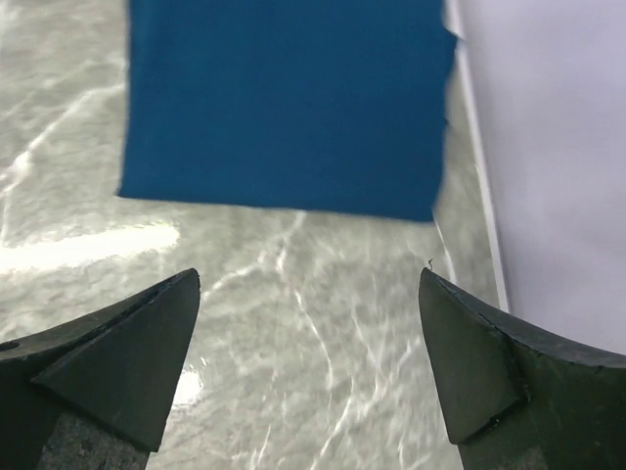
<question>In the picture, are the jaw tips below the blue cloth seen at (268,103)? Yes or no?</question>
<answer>Yes.</answer>
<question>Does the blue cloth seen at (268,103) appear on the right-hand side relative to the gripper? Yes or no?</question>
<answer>No.</answer>
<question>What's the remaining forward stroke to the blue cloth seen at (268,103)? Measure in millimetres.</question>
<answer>198</answer>
